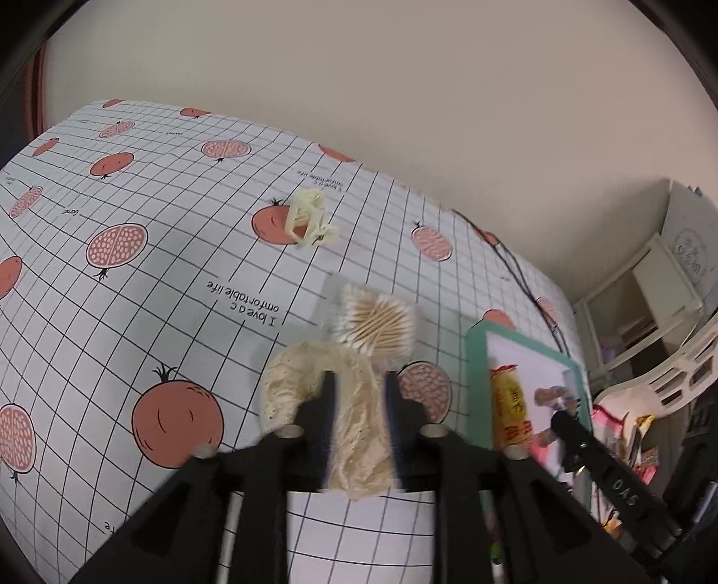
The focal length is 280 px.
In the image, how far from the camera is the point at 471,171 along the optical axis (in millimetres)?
417

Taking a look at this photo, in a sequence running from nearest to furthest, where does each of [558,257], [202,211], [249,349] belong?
[249,349]
[202,211]
[558,257]

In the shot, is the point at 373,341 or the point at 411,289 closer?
the point at 373,341

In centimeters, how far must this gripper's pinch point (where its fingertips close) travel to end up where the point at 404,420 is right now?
4.9

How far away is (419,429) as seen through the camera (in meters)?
0.078

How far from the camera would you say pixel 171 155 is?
0.272m

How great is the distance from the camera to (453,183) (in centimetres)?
44.3

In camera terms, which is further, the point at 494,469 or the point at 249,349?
the point at 249,349

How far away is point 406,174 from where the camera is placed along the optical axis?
45.1 cm

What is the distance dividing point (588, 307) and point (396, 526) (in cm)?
68.9

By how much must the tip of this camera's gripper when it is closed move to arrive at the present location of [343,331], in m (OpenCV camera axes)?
(-0.010, -0.018, 0.079)

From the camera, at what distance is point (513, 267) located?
431 mm

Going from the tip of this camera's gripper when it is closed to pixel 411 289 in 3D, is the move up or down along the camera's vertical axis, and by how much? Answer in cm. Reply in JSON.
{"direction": "up", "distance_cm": 5.5}

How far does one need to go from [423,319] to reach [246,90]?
50.5 cm

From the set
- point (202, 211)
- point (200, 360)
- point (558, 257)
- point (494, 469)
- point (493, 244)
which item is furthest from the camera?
point (558, 257)

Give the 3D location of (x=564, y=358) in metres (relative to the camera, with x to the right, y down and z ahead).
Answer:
(0.302, 0.072, 0.314)

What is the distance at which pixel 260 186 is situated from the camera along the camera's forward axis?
0.296 metres

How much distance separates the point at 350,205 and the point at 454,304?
7.09 inches

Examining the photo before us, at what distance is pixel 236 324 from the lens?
20.2cm

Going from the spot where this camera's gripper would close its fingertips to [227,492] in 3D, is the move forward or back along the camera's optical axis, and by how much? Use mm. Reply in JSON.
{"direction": "back", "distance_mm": 73}

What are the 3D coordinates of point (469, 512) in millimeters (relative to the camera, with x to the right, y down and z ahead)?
(24, 44, 44)

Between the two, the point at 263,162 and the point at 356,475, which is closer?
the point at 356,475

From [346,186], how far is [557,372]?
0.416 m

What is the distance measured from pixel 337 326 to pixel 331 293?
0.158ft

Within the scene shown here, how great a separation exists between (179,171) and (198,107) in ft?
0.906

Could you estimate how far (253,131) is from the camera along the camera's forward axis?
14.20 inches

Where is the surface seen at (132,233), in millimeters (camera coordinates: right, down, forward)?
(-224, -74, 199)
